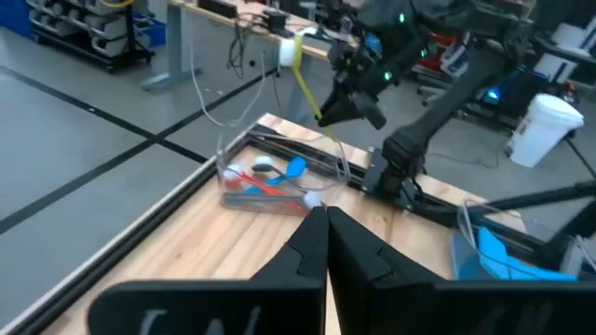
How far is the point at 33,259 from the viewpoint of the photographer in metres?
1.250

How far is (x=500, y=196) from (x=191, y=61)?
299.8 centimetres

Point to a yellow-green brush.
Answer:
(297, 57)

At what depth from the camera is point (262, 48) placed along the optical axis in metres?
3.629

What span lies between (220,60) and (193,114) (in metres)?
1.251

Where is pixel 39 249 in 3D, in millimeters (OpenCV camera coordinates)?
(-1125, 344, 1287)

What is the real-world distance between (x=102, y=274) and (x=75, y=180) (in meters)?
1.517

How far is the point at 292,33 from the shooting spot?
1902 mm

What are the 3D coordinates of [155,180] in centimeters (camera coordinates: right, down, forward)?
(-84.6, 5.7, 176.0)

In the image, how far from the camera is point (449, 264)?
0.604 metres

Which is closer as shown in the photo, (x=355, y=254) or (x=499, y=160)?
(x=355, y=254)

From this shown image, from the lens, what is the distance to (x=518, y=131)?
3.116 m

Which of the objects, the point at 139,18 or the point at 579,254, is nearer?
the point at 579,254

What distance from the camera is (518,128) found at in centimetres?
314.2

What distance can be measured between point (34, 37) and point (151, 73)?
105.3 centimetres

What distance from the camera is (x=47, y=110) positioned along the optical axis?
2036 millimetres

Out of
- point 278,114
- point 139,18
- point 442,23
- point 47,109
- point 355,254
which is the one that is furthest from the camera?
point 139,18

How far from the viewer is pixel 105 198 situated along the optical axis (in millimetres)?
1576
